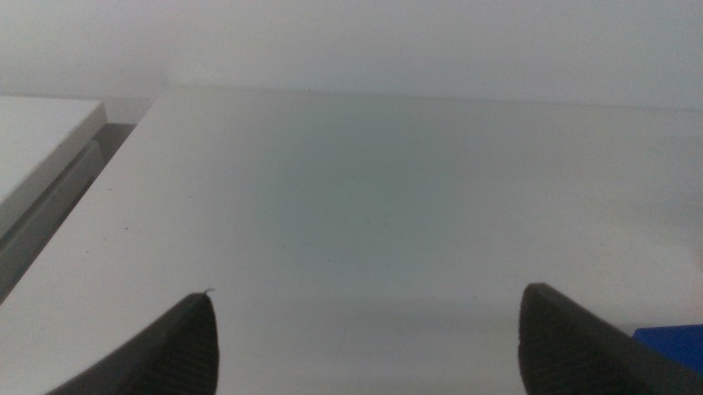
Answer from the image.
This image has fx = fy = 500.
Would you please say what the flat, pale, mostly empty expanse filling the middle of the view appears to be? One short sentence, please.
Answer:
It appears to be a plain, pale work surface.
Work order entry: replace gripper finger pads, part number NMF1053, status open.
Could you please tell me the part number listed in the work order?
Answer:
Part number NMF1053
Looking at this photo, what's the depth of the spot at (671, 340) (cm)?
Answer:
~26.0 cm
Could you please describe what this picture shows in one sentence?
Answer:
A mostly bare pale surface is seen between two dark gripper fingers, with a white raised slab at the left and part of a blue object at the lower right.
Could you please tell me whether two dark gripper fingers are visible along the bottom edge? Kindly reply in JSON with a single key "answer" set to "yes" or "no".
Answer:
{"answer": "yes"}
